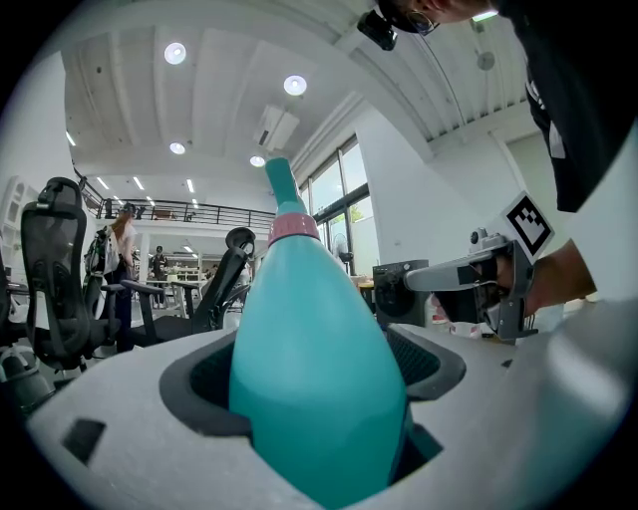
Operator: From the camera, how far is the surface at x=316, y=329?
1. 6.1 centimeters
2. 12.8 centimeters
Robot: 1.
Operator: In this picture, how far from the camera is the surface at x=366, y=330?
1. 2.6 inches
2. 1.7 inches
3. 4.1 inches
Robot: 1.
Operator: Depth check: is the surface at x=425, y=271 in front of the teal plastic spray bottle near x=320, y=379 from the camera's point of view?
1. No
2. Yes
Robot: 1.
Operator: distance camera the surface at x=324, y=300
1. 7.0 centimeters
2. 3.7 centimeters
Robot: 1.
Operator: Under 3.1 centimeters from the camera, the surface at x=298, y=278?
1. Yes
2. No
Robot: 2.
